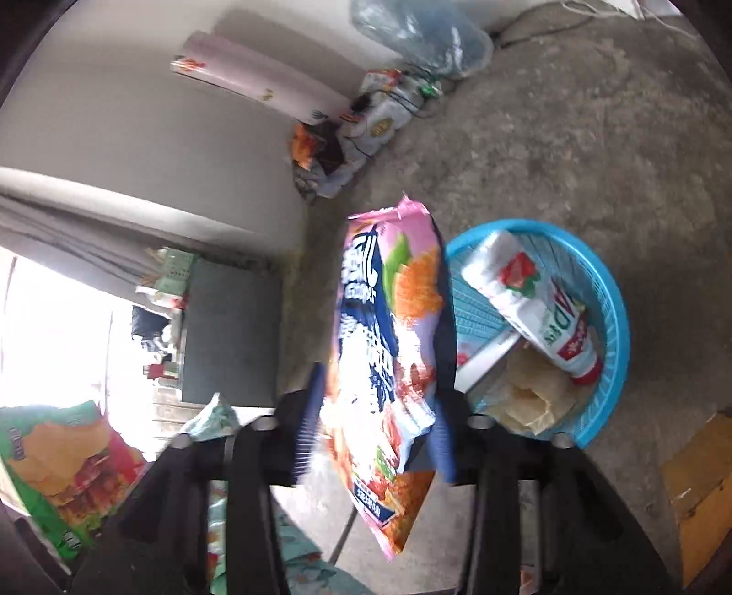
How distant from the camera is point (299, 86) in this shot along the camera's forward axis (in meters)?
0.767

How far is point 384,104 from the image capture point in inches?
28.32

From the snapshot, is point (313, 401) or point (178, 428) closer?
point (313, 401)

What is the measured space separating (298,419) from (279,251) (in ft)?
3.840

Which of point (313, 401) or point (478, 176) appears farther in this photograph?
point (478, 176)

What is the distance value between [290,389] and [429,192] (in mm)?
804

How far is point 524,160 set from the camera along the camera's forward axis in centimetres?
43.6

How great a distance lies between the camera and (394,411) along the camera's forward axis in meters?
0.102

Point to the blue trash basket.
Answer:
(613,321)

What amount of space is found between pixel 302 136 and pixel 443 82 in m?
0.495

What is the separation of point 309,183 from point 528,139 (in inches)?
27.37

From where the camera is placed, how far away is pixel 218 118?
91.6 centimetres

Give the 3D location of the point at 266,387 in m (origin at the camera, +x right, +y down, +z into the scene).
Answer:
(-0.447, 0.354, 1.057)

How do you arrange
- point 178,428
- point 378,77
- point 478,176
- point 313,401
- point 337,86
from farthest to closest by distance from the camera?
point 178,428 → point 337,86 → point 378,77 → point 478,176 → point 313,401

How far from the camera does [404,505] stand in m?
0.096

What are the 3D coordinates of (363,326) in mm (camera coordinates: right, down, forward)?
(-5, 11, 118)

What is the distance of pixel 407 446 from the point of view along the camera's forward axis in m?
0.096

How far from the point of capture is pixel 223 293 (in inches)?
40.06

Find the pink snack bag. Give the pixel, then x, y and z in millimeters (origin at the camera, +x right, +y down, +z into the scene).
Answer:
(389, 339), at (6, 15, 109)
